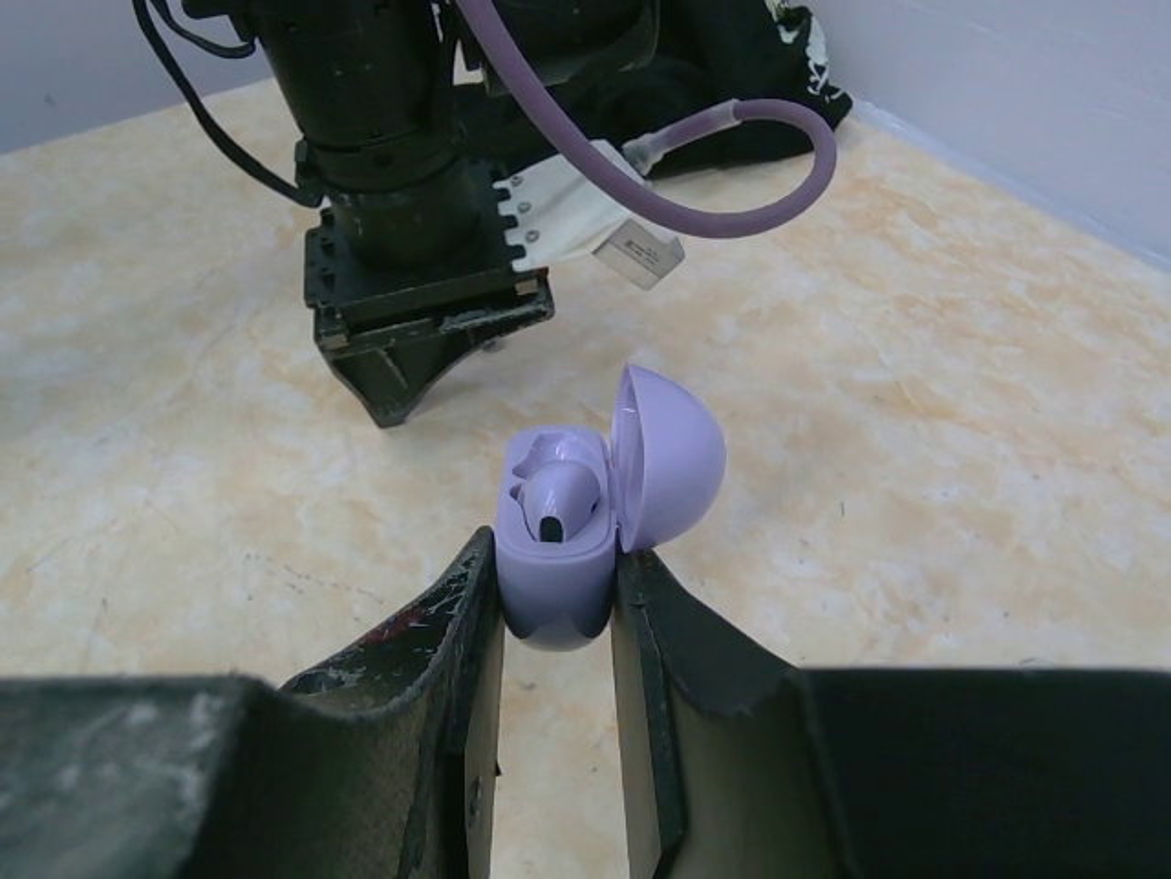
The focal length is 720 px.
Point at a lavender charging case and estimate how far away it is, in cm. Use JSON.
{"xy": [579, 499], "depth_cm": 12.1}
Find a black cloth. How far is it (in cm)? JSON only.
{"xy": [725, 50], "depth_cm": 50.6}
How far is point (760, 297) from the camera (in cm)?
45.0
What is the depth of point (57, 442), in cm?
35.6
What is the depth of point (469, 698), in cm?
8.8
